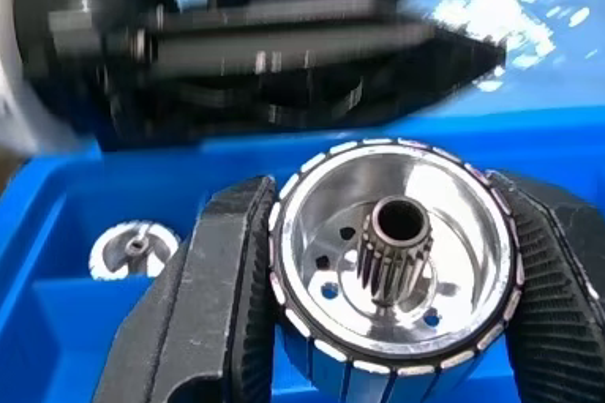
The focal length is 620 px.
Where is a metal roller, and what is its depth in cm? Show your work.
Pixel: (398, 266)
Edge pixels: (367, 140), (423, 400)
Size in the image = √((423 - 367)² + (400 - 140)²) = 266 px
Real size ≈ 3.6 cm
Distance from the camera = focal length × real size / size in the image = 620 × 3.6 / 266 = 8.4 cm
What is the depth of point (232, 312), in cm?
6.6
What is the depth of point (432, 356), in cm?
7.4
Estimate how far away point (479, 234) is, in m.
0.084
